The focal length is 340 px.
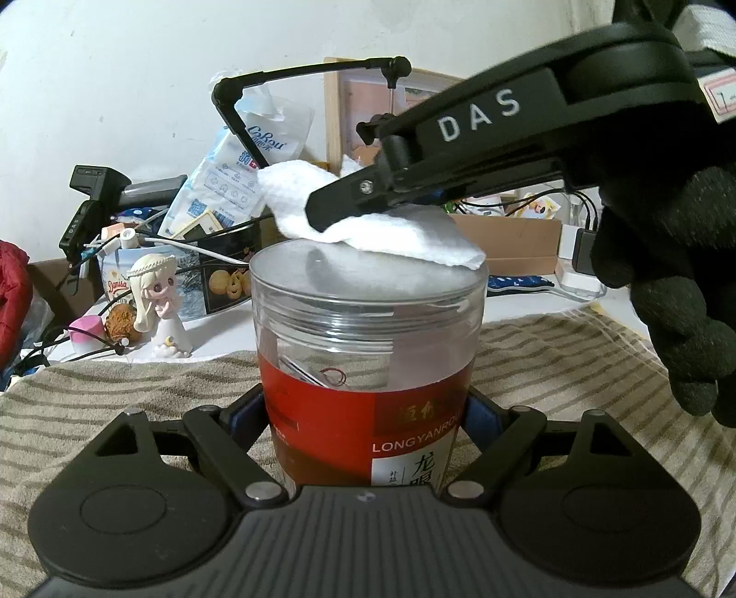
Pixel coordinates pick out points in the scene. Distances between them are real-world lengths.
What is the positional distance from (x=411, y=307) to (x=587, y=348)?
300 millimetres

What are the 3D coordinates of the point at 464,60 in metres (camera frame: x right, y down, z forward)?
(0.192, -0.474, 0.521)

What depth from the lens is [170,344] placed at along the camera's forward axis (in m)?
0.256

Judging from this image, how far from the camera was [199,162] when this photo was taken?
468 mm

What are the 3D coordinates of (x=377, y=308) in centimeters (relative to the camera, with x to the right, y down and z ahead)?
(0.3, 0.1, 8.2)

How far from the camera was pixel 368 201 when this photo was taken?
4.76 inches

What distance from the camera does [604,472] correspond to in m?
0.055

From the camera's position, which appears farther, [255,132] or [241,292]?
[241,292]

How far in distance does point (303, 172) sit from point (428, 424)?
11.7 cm

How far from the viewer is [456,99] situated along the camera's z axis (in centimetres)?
6.6

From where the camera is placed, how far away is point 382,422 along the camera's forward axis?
95 mm

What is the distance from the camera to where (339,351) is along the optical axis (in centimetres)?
8.8

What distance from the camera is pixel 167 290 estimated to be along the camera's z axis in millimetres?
249

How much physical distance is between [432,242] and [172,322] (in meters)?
0.237

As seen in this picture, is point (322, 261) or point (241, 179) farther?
point (241, 179)

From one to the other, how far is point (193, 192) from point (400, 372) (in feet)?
1.109

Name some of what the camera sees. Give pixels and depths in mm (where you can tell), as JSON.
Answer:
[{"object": "tissue pack", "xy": [230, 170], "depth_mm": 335}, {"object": "clear plastic container", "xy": [368, 349]}, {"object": "cardboard box", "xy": [515, 239], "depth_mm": 471}, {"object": "biscuit tin", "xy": [216, 280], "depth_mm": 343}, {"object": "small doll", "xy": [156, 303], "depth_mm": 247}, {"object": "striped towel", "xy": [115, 405], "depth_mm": 190}]

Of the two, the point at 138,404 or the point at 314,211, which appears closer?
the point at 314,211
